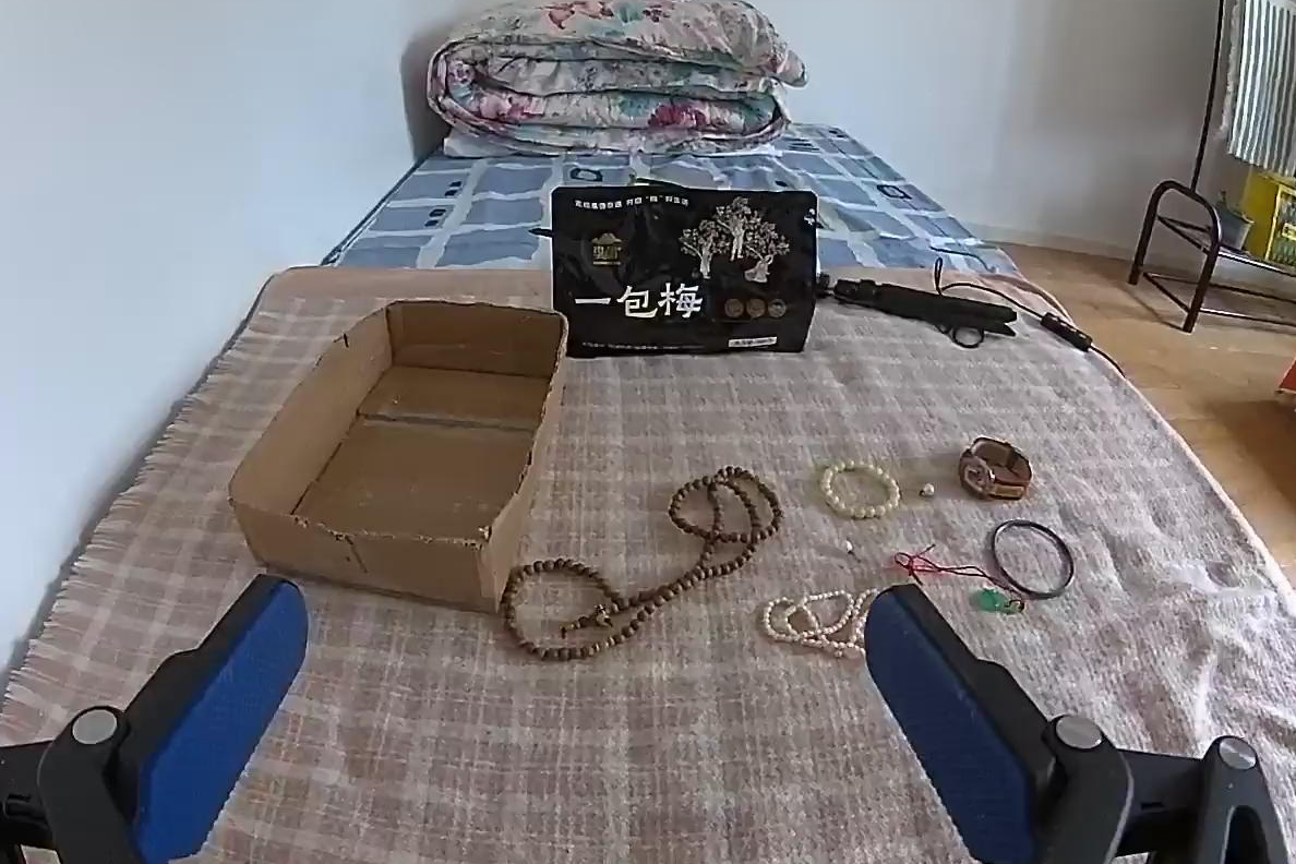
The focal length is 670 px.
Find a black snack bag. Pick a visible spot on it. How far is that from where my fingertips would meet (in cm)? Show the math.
Where the fingertips would meet: at (579, 568), depth ~ 13.1 cm
Black snack bag: at (686, 274), depth ~ 57.4 cm
Forward = object depth - fingertip depth = 57.4 - 13.1 = 44.3 cm
Right of the fingertips ~ 9.3 cm
Down from the fingertips ~ -13.8 cm
Total distance = sqrt(forward**2 + right**2 + down**2) = sqrt(44.3**2 + 9.3**2 + (-13.8)**2) = 47.3 cm
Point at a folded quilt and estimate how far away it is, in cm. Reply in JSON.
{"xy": [610, 72], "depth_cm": 119.8}
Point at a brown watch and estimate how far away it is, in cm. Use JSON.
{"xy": [994, 467], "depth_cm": 45.2}
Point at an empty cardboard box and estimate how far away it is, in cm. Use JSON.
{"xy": [403, 438], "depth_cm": 49.5}
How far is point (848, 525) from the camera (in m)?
0.417
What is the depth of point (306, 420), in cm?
45.0
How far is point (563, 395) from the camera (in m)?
0.549
